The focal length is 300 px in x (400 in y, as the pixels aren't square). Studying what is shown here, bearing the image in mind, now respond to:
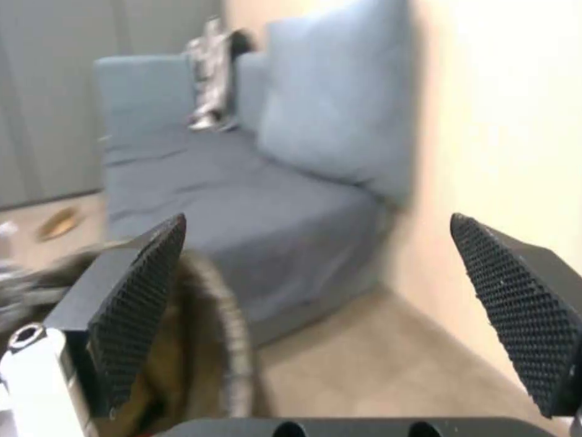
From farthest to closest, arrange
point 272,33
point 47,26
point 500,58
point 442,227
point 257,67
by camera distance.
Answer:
point 47,26 > point 257,67 > point 272,33 > point 442,227 > point 500,58

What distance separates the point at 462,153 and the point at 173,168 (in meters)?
0.88

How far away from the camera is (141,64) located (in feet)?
5.26

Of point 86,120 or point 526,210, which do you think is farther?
point 86,120

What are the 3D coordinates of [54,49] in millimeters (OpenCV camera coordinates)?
(-1168, -625, 1500)

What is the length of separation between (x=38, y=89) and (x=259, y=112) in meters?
1.14

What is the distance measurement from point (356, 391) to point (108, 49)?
1.73 m

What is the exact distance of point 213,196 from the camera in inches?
33.72

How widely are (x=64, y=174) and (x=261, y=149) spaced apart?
121.9 cm

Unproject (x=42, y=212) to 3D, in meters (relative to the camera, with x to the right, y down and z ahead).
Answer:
(-1.277, -0.022, 1.553)

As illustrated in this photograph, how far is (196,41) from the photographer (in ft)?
5.67

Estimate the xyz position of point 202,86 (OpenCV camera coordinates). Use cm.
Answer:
(-49.1, -54.6, 167.8)

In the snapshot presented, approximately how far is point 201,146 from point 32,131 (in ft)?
3.21

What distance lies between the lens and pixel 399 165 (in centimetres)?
82.3

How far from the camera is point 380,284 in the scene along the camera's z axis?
1.05 metres

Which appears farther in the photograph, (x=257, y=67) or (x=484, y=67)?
(x=257, y=67)

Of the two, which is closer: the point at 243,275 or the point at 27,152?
the point at 243,275

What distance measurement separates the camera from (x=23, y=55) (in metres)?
1.45

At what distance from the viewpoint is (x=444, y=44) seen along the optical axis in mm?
718

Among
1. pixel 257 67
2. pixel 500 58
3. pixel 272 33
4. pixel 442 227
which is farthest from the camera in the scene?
pixel 257 67

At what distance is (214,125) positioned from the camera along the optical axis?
1.52m

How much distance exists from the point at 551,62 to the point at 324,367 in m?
0.68

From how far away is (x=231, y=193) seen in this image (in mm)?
873
